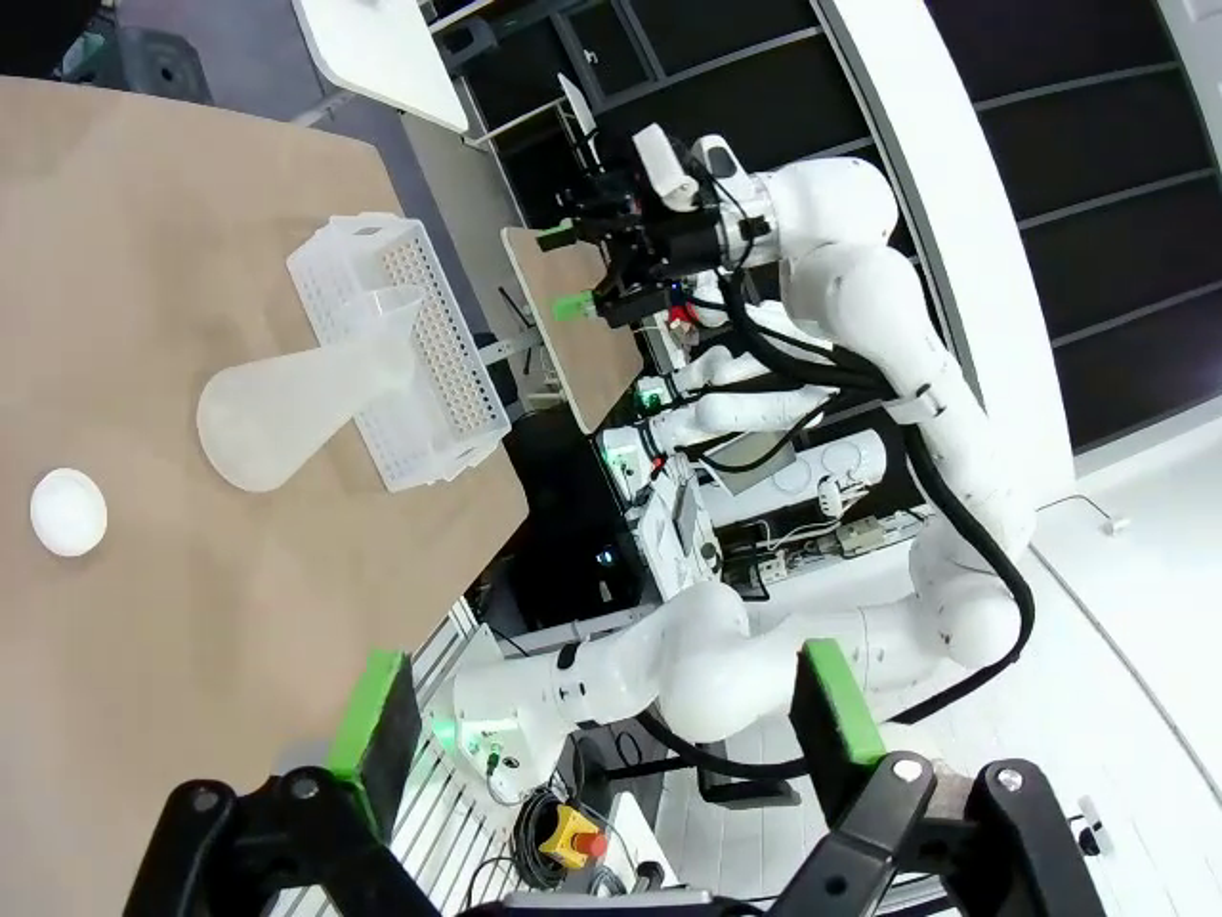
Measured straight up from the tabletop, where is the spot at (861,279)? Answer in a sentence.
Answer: It's 502mm up.
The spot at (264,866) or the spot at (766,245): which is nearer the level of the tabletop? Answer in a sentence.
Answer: It's the spot at (264,866).
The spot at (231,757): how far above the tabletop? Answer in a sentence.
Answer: Its height is 0mm.
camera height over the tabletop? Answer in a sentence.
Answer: It's 399mm up.
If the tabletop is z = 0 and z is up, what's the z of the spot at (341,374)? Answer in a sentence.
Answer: It's 133mm up.
